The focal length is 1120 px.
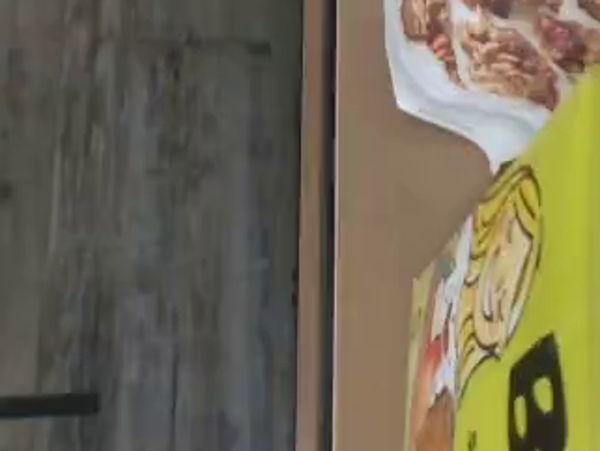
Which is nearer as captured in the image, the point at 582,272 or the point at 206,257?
the point at 582,272

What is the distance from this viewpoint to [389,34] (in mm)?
318

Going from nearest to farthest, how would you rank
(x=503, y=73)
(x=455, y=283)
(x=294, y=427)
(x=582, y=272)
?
(x=582, y=272) → (x=455, y=283) → (x=503, y=73) → (x=294, y=427)

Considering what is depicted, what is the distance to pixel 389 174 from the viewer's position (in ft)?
1.057

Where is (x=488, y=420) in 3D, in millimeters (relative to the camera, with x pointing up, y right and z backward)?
(-34, 33, -197)

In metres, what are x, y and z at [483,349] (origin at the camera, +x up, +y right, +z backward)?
(-0.023, 0.034, -0.208)

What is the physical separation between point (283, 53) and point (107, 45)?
0.171m

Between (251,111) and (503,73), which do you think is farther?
(251,111)

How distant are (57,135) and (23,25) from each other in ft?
0.399

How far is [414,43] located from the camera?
0.302 meters

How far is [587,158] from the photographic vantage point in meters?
0.165

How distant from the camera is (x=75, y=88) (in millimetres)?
1112

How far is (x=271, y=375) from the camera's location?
103.6cm

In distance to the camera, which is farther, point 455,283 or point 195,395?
point 195,395

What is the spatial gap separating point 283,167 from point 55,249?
22.3 cm

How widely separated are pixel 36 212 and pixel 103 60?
0.164 meters

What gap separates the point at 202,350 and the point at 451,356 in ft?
2.681

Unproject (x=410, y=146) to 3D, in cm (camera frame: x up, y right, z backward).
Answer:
(2.3, 3.2, -32.5)

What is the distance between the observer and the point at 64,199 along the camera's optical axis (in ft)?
3.542

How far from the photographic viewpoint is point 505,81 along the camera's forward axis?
0.913 ft

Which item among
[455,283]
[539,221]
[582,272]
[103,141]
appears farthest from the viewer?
[103,141]

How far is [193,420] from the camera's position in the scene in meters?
1.023

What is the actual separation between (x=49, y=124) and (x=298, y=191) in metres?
0.244
